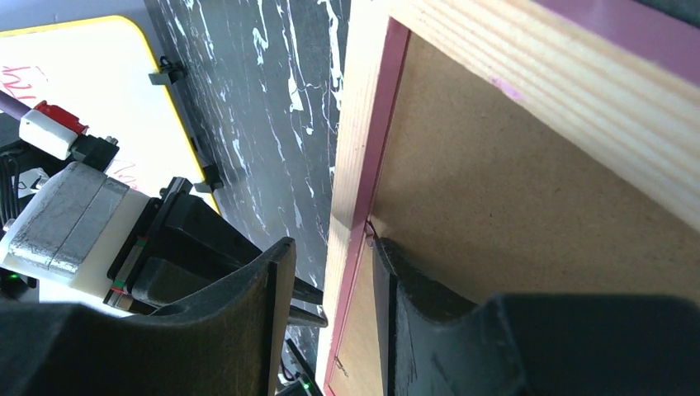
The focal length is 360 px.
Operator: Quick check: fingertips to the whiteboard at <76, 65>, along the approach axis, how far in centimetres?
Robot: 30.9 centimeters.
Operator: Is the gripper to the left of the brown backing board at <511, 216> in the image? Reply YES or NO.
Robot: YES.
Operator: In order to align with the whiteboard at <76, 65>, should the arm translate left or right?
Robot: Left.
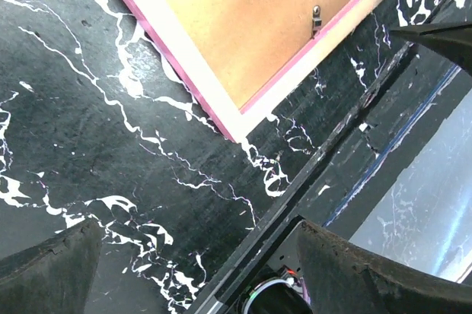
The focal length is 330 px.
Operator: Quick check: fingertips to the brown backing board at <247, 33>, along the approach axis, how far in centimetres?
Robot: 15.1 centimeters.
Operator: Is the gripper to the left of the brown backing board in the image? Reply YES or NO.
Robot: YES.
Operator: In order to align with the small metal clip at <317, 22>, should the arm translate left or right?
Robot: Right.
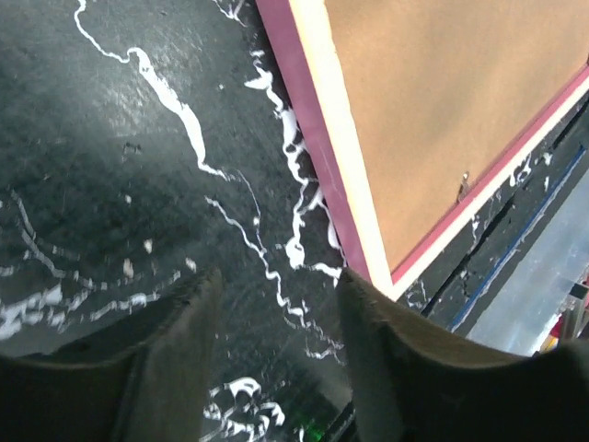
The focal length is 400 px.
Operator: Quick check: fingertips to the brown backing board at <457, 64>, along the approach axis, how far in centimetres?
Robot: 14.4 centimeters.
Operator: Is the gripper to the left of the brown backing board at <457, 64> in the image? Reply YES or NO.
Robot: YES.
